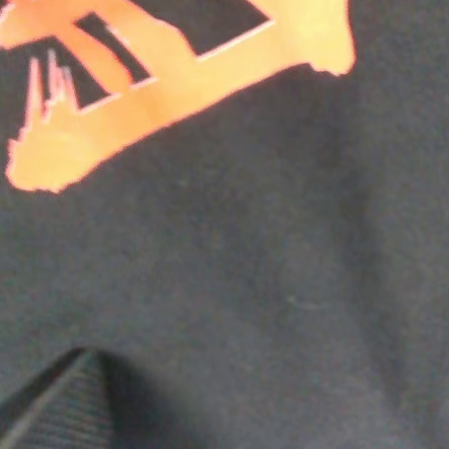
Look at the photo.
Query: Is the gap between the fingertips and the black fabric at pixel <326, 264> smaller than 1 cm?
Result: no
